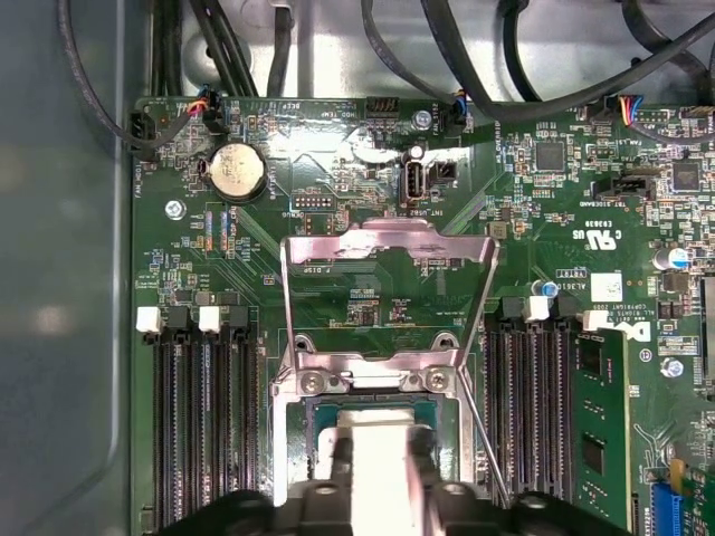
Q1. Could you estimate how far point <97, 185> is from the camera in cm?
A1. Point <97, 185> sits about 14.9 centimetres away.

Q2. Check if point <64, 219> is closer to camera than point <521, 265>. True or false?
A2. true

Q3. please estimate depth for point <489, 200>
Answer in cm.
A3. It's roughly 17.6 centimetres from the lens.

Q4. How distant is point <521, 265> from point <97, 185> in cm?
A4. 15.8 centimetres or so.

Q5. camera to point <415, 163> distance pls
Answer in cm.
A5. I'd estimate 16.1 centimetres.

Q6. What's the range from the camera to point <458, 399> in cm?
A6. 17.0 centimetres, roughly.

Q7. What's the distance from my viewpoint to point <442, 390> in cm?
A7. Close to 16.7 centimetres.

